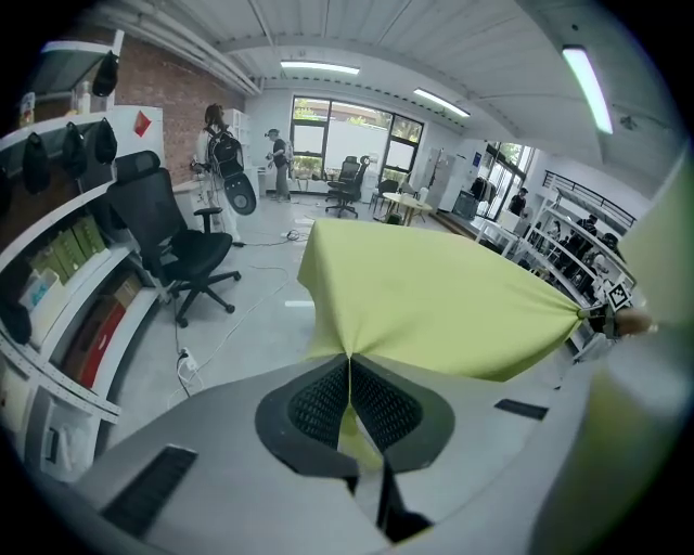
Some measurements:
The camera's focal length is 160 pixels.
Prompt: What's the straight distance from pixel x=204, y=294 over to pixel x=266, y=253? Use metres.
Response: 1.109 metres.

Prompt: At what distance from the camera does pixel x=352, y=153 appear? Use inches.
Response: 214.3 inches.

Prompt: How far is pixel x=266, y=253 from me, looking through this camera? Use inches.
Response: 96.6 inches.

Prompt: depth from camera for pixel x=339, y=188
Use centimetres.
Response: 375.8 centimetres.

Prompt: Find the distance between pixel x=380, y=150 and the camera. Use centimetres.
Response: 552.0 centimetres.

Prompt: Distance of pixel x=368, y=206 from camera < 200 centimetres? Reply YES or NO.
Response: NO.

